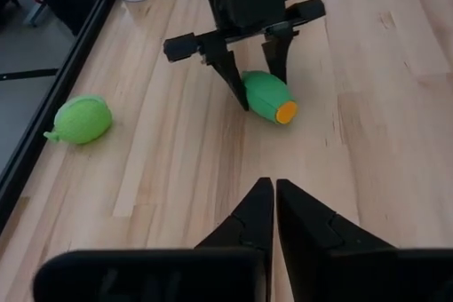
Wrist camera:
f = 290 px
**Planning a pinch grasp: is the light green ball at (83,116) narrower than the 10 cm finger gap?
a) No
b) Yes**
b) Yes

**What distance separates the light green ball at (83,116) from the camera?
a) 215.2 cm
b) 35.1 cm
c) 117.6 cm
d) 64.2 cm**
b) 35.1 cm

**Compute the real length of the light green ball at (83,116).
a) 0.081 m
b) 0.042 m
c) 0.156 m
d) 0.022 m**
a) 0.081 m

